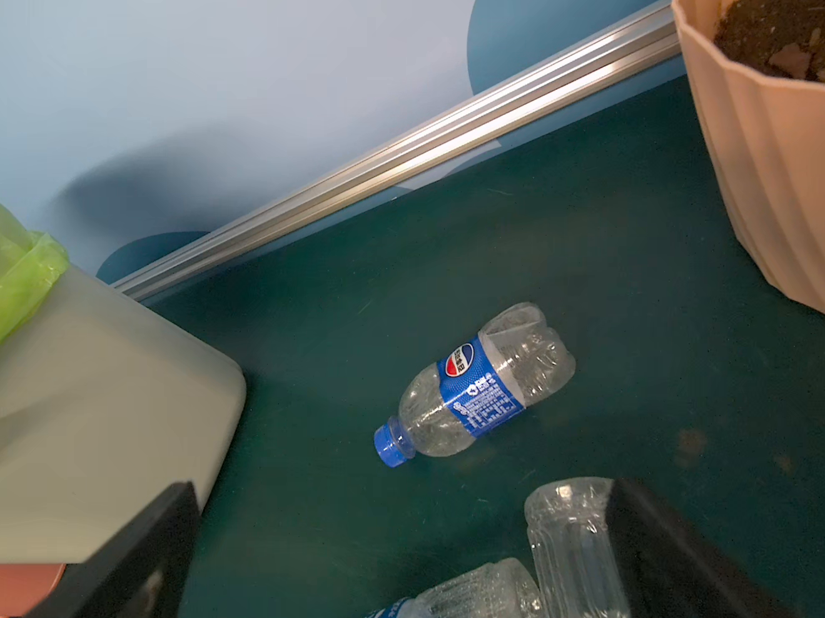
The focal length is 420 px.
1. Swiping the blue-labelled bottle at pixel (514, 363) toward the gripper: right or left, from the camera's view?
[a] left
[b] right
[a] left
2. In the camera image, with column numbers increasing rightward, does the blue-labelled bottle at pixel (514, 363) have a smaller or larger column number than the gripper?
[a] smaller
[b] larger
[b] larger
